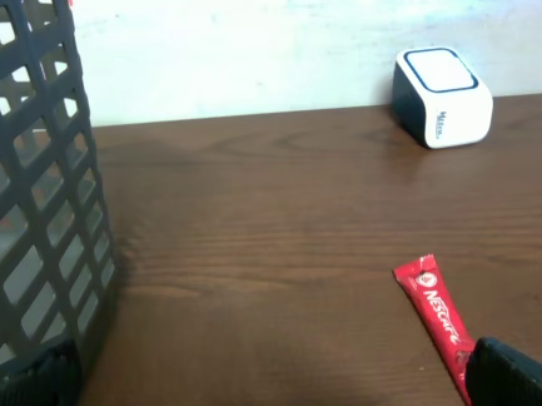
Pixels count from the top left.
**Question:** Check the distance from my fingertips to the small white-and-grey scanner. Roughly is fine.
**Answer:** 0.44 metres.

**Question:** In the left-right direction, how far is the red sachet from the fingers? Roughly is fine.
**Answer:** Right by 0.11 metres.

**Question:** Robot self-check: advance 0.082 metres in gripper direction; still short of the red sachet? True or false?
**Answer:** True.

